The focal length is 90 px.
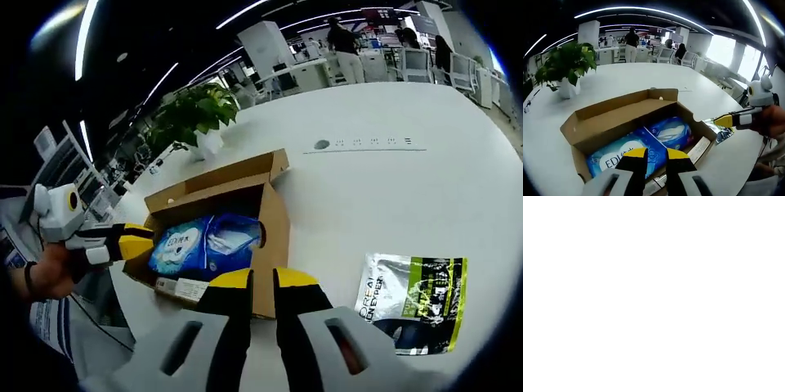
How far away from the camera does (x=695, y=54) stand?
8.426 ft

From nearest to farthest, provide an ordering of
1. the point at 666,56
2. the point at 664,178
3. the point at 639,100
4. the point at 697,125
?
the point at 664,178
the point at 697,125
the point at 639,100
the point at 666,56

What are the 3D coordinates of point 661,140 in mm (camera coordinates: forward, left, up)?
(192, -17, -95)

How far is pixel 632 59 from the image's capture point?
249.9 centimetres

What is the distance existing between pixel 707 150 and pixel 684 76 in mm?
692

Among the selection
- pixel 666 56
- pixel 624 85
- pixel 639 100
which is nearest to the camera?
pixel 639 100

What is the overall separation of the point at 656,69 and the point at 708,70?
13.094 feet

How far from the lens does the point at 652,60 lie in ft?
8.916

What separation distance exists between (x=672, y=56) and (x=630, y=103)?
2.487m

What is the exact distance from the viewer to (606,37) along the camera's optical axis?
4.280 m

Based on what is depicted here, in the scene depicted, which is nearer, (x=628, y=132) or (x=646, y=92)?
(x=628, y=132)

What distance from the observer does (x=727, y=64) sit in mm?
2963

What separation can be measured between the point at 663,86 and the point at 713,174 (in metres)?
0.479

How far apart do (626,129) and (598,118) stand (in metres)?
0.110

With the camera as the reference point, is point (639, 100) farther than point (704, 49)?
No

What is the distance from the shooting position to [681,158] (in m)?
0.076

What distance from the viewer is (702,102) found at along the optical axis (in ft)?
1.497

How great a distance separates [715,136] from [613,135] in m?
0.240

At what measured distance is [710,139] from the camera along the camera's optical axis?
18.7 centimetres

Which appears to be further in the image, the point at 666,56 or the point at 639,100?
the point at 666,56

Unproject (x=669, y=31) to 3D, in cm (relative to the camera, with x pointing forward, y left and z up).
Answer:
(477.9, -96.6, 432.4)

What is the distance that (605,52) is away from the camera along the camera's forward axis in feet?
7.709

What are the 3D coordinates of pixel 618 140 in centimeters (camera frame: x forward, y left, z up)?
(18.4, 8.2, -9.6)
